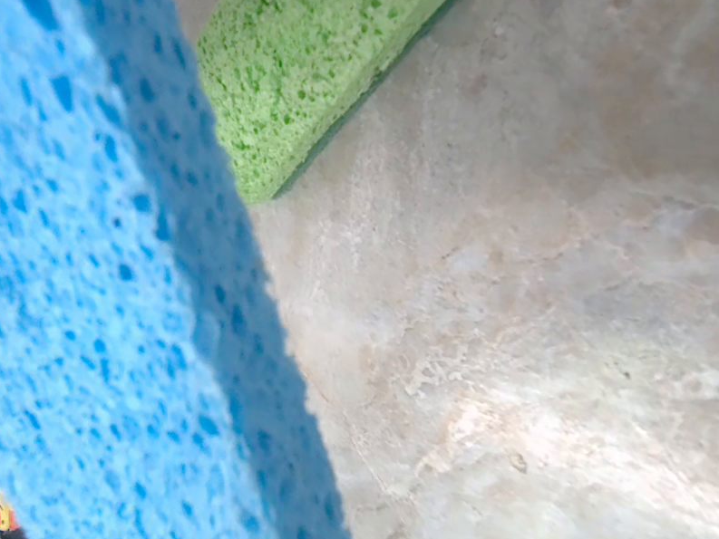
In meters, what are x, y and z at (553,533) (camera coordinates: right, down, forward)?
(0.062, 0.082, 0.202)

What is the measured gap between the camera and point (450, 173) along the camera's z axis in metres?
0.212

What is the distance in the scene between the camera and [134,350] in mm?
78

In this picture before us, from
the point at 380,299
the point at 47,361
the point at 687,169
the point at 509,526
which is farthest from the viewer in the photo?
the point at 380,299

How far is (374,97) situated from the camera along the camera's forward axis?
0.228 meters

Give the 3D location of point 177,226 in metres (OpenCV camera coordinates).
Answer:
(-0.021, -0.004, 0.069)

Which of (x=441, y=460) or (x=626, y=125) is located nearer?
(x=626, y=125)

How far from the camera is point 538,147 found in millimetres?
191

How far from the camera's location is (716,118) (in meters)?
0.162

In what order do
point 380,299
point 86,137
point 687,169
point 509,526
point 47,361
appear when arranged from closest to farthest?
point 86,137 < point 47,361 < point 687,169 < point 509,526 < point 380,299

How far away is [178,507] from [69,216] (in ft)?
0.138

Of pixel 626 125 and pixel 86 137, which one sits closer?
pixel 86 137

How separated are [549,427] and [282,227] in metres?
0.134

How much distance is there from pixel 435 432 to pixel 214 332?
170mm

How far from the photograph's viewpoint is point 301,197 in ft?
0.848

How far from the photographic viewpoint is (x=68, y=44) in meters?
0.065

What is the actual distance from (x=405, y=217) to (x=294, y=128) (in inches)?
2.02

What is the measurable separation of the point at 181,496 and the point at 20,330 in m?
0.036

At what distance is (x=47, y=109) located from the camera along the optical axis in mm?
70

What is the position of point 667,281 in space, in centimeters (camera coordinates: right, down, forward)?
(8.1, 0.4, 17.2)

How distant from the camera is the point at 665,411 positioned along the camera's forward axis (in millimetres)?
176

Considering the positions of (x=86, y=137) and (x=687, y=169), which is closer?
(x=86, y=137)

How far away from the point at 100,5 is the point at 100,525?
8.1cm
